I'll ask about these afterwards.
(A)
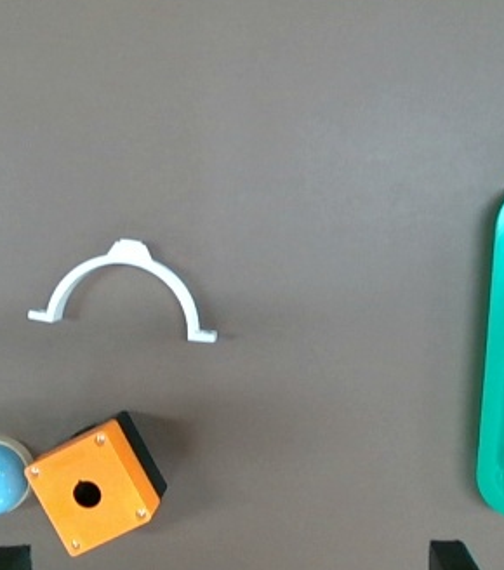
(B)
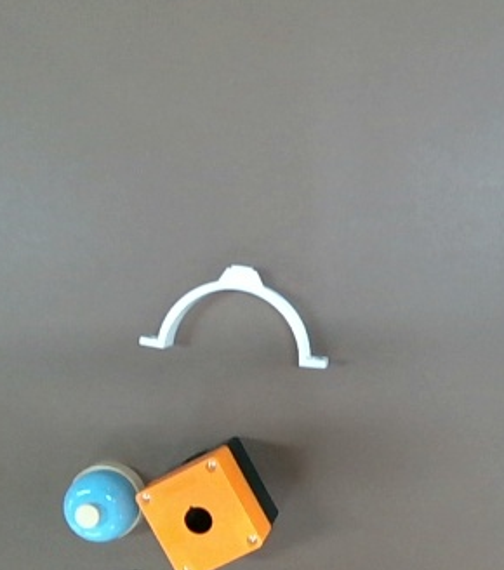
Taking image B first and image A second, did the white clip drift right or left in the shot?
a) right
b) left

b

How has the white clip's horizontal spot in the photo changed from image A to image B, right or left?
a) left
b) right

b

